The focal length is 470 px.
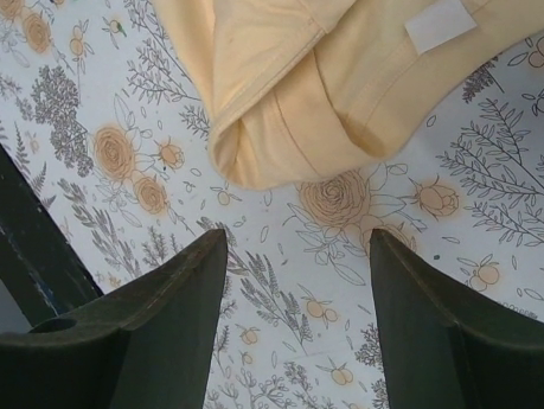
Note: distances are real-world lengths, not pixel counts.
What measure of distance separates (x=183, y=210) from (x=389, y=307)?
8.92 inches

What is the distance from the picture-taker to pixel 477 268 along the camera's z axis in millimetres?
228

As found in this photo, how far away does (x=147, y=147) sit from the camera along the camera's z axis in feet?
1.05

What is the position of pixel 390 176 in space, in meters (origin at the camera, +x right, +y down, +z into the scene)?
(0.061, -0.015, 0.237)

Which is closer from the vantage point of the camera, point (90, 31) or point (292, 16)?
point (292, 16)

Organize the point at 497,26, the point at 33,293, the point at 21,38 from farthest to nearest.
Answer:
the point at 33,293 > the point at 21,38 > the point at 497,26

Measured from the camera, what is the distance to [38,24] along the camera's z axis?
338 mm

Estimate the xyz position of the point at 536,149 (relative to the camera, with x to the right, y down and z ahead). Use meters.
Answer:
(0.117, -0.024, 0.197)

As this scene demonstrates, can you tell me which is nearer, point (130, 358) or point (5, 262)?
point (130, 358)

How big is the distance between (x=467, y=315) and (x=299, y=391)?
26.4 cm

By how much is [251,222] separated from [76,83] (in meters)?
0.17

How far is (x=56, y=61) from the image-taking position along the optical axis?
0.34 metres

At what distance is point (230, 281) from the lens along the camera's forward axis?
320 millimetres

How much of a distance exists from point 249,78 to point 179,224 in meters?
0.14

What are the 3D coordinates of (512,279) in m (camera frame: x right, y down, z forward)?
(0.117, 0.036, 0.221)

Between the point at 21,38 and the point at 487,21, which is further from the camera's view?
the point at 21,38

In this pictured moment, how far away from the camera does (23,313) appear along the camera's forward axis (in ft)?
1.59

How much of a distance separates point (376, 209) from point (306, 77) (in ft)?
0.26

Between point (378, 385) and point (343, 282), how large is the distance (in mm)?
69

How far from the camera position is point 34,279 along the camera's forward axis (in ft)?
1.48

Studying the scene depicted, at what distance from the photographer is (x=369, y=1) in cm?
20.6

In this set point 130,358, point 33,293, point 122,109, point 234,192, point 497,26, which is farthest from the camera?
point 33,293

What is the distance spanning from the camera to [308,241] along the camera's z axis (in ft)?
0.91
